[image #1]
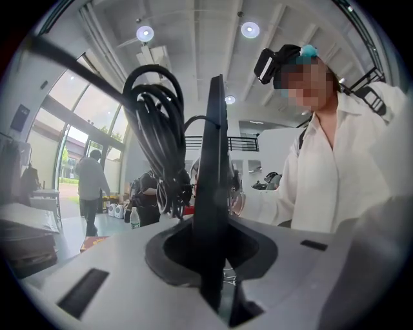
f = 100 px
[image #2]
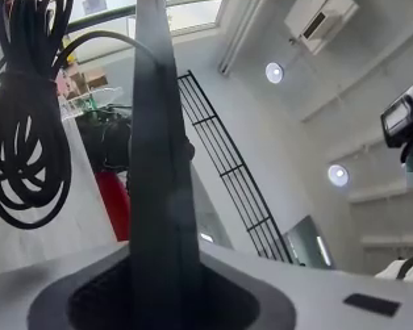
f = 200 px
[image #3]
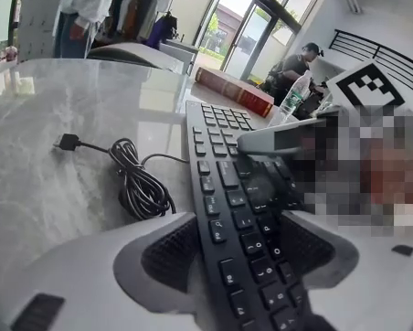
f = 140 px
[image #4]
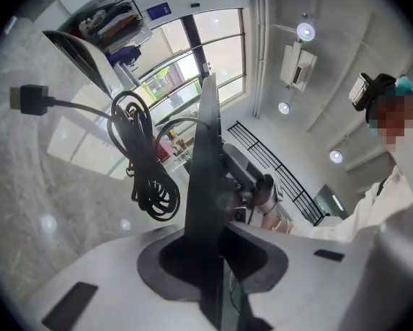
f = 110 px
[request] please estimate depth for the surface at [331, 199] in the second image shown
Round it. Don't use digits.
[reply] Five hundred ninety-three centimetres
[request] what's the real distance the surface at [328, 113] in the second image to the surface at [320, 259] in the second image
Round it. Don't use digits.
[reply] Four hundred twenty-six centimetres
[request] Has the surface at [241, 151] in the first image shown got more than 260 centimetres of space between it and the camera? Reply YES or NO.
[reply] YES
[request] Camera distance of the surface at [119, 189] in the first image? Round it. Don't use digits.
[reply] Three hundred ten centimetres
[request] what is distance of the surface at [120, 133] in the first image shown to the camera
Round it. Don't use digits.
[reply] Three hundred twenty-three centimetres
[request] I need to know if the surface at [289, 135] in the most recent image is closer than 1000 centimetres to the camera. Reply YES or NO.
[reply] YES
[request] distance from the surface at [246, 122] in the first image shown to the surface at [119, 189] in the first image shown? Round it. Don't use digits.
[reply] Seven hundred forty-four centimetres
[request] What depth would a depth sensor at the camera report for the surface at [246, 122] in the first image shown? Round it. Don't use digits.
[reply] Five hundred fifty-eight centimetres
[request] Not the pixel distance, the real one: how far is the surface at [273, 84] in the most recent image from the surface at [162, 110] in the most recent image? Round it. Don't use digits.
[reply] Five hundred fourteen centimetres
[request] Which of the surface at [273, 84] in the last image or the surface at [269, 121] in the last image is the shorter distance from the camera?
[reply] The surface at [273, 84] in the last image
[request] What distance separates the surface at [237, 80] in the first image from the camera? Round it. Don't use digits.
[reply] Four hundred ten centimetres
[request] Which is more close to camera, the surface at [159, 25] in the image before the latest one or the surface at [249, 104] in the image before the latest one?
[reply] The surface at [249, 104] in the image before the latest one
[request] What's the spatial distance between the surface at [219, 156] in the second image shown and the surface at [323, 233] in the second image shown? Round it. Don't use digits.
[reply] Three hundred eighty-six centimetres
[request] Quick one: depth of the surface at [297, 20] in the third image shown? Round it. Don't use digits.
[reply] Two hundred one centimetres
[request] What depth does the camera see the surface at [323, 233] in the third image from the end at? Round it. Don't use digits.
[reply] Five hundred sixty-six centimetres
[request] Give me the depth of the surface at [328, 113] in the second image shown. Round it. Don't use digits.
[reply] Five hundred thirty-one centimetres
